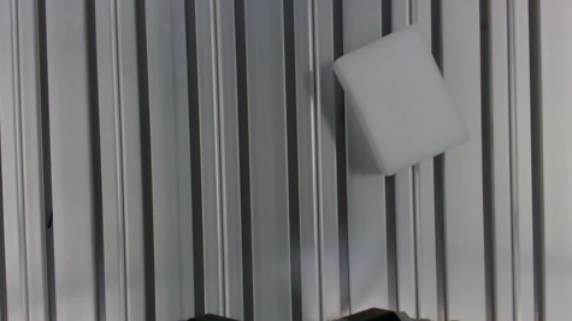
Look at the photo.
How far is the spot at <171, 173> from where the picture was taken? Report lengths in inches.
Maybe 18 inches.

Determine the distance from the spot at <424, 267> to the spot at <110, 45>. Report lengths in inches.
About 12 inches, straight-line.

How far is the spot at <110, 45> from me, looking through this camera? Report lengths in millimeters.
About 451 millimeters from the camera.

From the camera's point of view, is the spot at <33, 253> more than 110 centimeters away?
no

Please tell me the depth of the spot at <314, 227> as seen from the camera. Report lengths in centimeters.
It's roughly 45 centimeters from the lens.

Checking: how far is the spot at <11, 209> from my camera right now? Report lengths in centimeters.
Roughly 45 centimeters.

